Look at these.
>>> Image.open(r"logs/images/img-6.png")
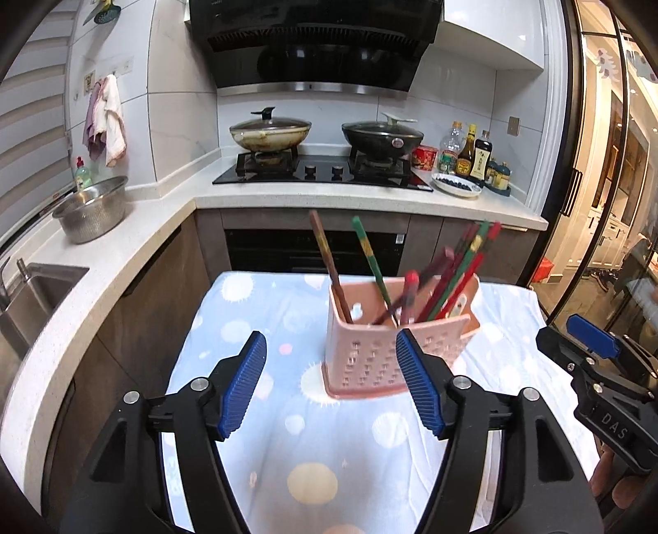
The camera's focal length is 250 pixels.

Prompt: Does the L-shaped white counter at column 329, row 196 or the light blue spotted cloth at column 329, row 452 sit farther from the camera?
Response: the L-shaped white counter

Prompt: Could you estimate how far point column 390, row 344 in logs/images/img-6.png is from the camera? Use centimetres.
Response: around 22.6 centimetres

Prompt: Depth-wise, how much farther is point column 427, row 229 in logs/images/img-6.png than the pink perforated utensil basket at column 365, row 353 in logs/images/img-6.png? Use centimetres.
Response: around 54.7 centimetres

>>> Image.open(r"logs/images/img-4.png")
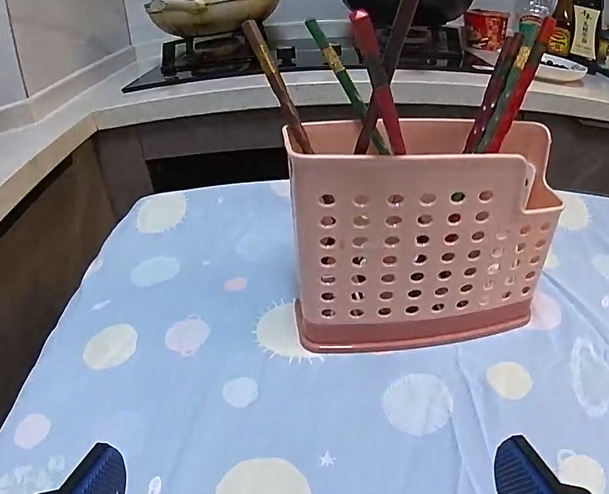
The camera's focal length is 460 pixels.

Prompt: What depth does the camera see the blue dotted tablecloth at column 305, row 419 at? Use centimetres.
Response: around 26.4 centimetres

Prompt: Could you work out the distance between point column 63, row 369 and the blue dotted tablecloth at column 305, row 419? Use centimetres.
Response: around 19.2 centimetres

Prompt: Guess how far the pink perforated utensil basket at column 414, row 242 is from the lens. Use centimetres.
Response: around 26.7 centimetres

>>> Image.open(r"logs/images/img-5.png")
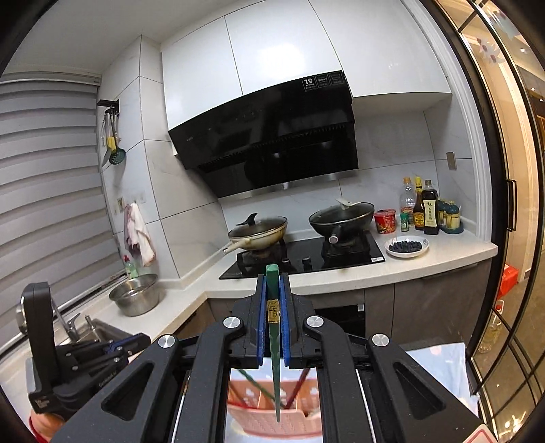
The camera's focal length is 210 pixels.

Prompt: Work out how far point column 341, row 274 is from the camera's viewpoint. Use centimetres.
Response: around 75.6 centimetres

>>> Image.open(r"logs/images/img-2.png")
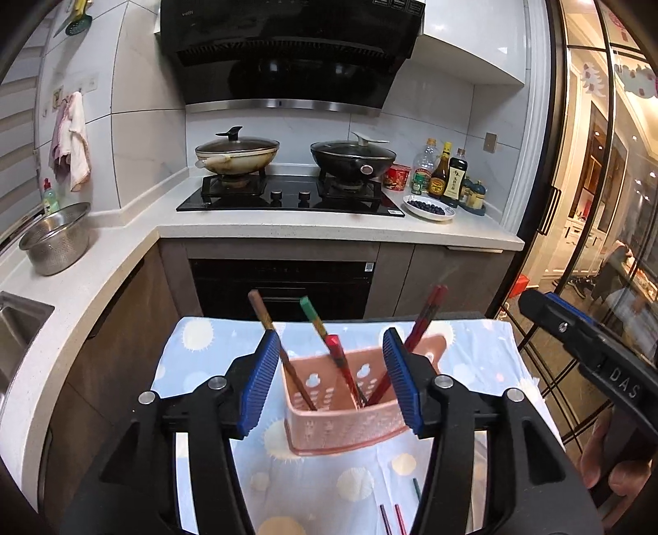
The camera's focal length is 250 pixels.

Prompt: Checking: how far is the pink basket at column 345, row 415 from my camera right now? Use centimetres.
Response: around 18.6 centimetres

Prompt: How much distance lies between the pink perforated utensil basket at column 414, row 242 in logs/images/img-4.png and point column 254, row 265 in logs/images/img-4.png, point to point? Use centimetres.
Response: around 17.6 centimetres

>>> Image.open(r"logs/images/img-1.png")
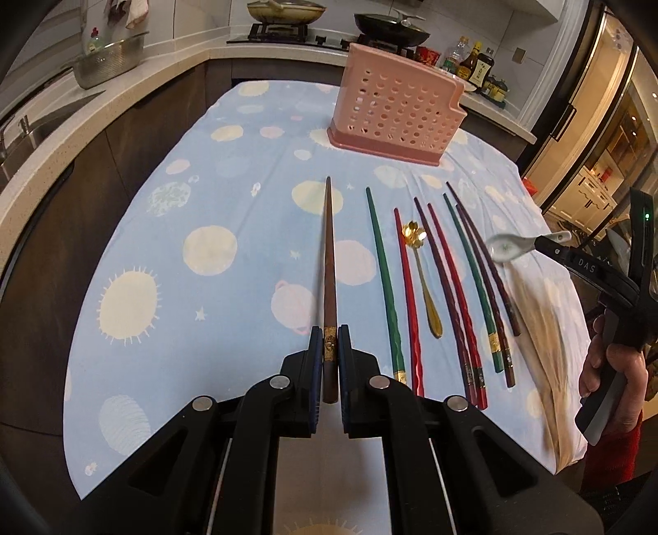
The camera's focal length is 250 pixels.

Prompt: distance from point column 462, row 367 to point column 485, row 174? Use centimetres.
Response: around 39.9 centimetres

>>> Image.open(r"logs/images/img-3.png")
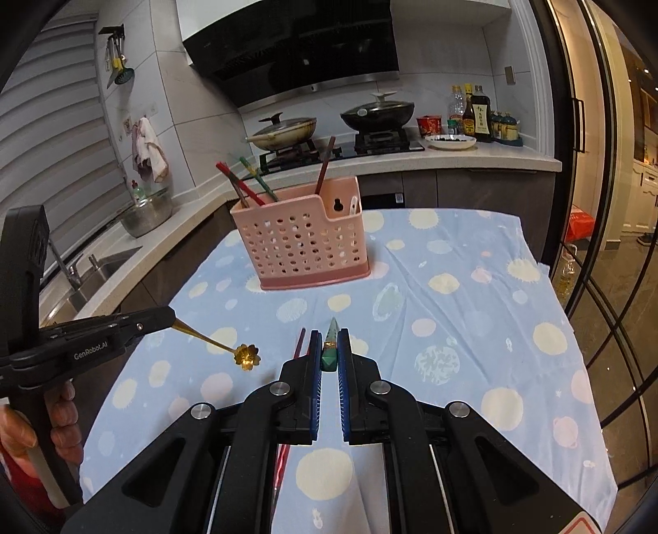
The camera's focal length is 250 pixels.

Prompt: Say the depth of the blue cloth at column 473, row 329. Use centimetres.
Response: around 26.9 centimetres

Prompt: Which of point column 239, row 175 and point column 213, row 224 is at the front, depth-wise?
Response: point column 213, row 224

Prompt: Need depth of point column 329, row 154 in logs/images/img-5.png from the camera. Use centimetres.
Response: around 103.4 centimetres

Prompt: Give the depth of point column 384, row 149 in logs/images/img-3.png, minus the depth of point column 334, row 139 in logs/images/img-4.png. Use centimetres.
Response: 57.6 centimetres

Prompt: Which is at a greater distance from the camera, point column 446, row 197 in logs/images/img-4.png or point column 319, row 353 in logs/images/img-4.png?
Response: point column 319, row 353 in logs/images/img-4.png

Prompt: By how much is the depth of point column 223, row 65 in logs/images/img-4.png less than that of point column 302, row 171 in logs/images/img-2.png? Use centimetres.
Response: 22.0 centimetres

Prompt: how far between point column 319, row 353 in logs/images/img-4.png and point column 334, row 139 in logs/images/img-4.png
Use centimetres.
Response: around 14.6 centimetres

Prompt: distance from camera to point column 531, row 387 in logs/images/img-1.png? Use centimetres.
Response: around 18.1 centimetres

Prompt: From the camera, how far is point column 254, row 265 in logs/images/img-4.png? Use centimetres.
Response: around 40.3 centimetres

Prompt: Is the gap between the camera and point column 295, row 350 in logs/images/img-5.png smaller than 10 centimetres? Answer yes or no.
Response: yes

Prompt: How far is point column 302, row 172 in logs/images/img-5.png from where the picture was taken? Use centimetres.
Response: around 114.4 centimetres

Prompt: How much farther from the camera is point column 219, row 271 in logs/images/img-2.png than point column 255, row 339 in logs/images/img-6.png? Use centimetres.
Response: 63.4 centimetres

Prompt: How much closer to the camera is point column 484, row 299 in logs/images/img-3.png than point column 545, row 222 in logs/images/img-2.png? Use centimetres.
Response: 47.0 centimetres

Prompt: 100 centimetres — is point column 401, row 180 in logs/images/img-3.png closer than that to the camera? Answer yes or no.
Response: yes

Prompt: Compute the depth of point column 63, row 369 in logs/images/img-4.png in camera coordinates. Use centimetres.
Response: around 30.6 centimetres

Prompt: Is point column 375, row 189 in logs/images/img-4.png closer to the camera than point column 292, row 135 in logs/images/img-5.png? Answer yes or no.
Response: yes

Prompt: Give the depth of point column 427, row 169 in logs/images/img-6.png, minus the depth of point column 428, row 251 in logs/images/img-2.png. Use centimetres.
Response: 26.7 centimetres

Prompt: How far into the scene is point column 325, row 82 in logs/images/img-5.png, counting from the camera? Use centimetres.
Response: around 69.2 centimetres

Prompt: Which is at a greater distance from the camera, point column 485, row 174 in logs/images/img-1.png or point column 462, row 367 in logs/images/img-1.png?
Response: point column 485, row 174 in logs/images/img-1.png

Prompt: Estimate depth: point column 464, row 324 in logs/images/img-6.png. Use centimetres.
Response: around 23.1 centimetres

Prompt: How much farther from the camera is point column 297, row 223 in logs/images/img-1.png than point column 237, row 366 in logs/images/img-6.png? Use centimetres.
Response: 14.5 centimetres

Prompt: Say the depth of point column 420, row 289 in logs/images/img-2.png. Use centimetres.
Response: around 87.5 centimetres

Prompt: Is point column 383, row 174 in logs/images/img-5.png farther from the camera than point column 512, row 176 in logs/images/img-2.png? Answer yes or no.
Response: yes

